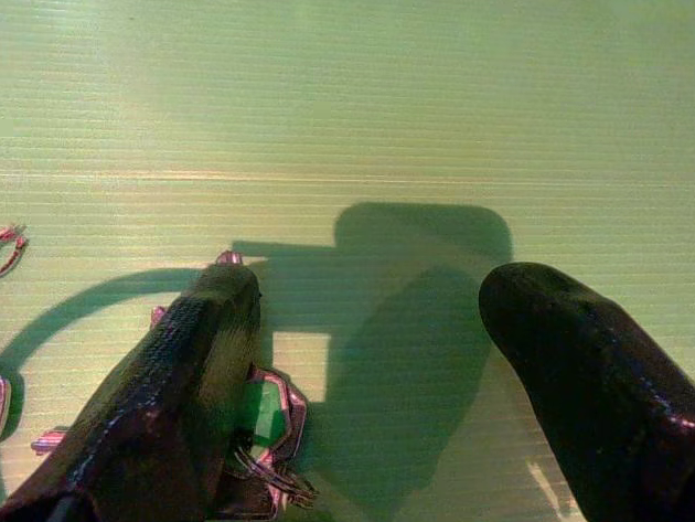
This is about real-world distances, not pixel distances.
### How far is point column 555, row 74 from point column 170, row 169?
12.4 cm.

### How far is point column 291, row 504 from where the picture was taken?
9.3 cm.

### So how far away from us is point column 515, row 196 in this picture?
12.8 cm.

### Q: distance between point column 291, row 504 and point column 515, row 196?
9.9 cm.

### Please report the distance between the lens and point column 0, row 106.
12.0 cm.

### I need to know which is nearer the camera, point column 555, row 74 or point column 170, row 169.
Point column 170, row 169.

